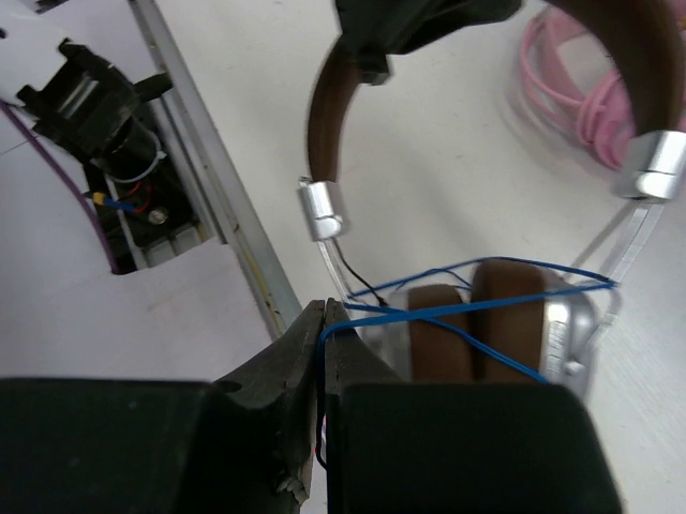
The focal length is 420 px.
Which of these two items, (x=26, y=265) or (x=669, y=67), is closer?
(x=669, y=67)

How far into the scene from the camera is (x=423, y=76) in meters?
0.445

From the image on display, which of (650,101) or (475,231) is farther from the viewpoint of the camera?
(475,231)

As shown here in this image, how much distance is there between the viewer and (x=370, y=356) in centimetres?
9.5

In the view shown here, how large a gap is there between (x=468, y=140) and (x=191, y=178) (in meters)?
0.292

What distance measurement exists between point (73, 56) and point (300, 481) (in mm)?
374

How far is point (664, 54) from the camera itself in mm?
160

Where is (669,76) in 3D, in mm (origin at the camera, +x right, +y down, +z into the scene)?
(126, -72, 161)

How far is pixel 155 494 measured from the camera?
0.029 metres

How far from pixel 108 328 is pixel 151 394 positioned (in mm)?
436

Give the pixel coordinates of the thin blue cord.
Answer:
(482,303)

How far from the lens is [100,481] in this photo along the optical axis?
30 millimetres

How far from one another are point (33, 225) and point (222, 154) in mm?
225

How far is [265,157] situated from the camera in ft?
1.453

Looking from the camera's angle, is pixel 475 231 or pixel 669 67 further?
pixel 475 231

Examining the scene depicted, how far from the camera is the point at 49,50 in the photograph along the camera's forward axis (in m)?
0.308

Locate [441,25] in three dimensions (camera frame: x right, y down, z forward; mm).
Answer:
(43, -104, 182)

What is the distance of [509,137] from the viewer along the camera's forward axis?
410 millimetres
